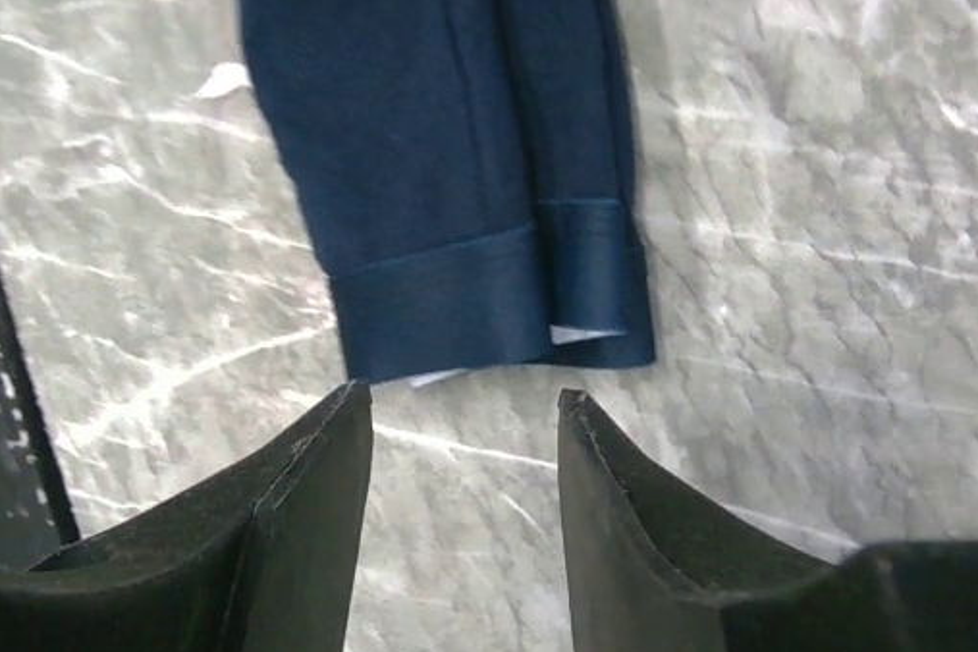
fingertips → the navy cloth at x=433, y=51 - 0.10m
